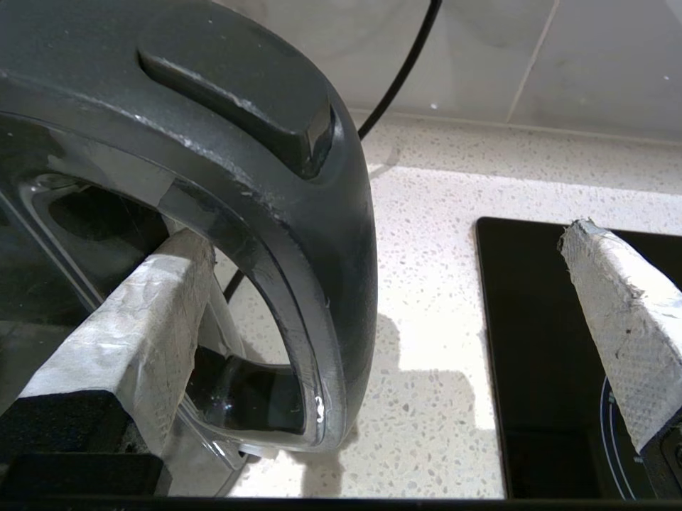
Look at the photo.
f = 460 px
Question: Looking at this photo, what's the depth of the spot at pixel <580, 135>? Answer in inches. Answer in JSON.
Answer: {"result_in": 15}

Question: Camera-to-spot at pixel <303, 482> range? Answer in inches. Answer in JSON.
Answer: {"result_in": 10}

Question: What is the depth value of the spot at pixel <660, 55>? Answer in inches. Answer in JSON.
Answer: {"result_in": 13}

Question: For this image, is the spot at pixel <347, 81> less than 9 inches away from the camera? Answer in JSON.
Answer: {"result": false}

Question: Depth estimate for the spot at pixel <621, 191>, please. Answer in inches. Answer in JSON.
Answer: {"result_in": 16}

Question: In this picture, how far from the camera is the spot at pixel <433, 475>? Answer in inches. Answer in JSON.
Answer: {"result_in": 10}

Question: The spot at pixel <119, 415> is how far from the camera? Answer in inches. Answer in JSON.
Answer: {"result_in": 3}

